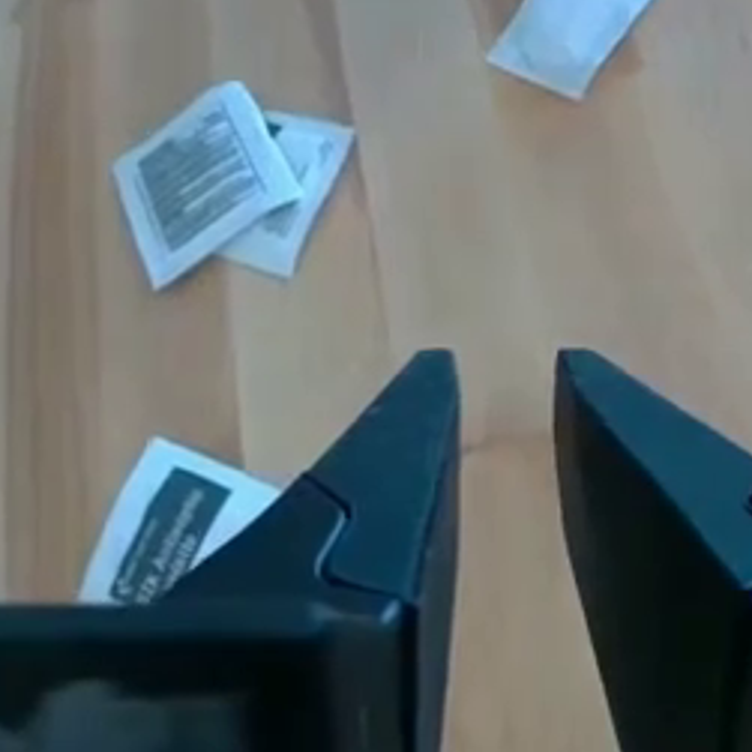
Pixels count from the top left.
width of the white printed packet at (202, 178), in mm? 52 millimetres
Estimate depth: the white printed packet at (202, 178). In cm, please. 30.4 centimetres
